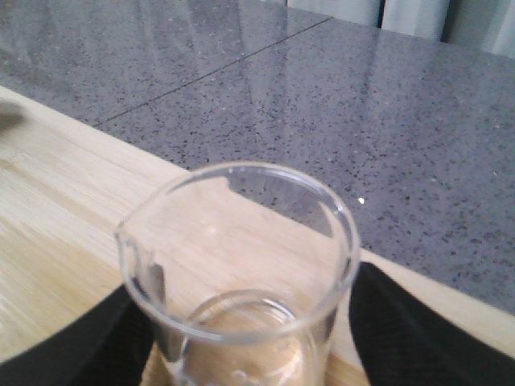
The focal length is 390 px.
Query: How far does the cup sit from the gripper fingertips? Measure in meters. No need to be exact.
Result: 0.04 meters.
